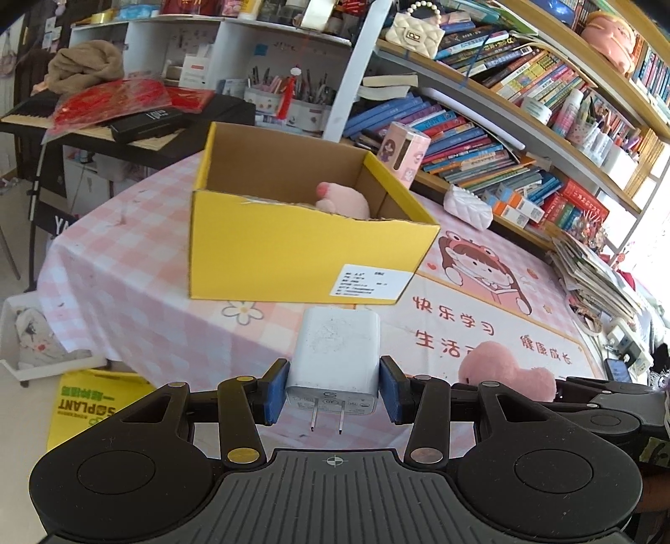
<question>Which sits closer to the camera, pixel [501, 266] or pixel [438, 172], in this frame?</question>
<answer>Pixel [501, 266]</answer>
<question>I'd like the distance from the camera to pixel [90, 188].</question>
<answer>96 cm</answer>
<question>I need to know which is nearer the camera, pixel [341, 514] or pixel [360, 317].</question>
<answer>Pixel [341, 514]</answer>
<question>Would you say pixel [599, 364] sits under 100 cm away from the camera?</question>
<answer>Yes</answer>
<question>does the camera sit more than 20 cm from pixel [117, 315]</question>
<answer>Yes</answer>
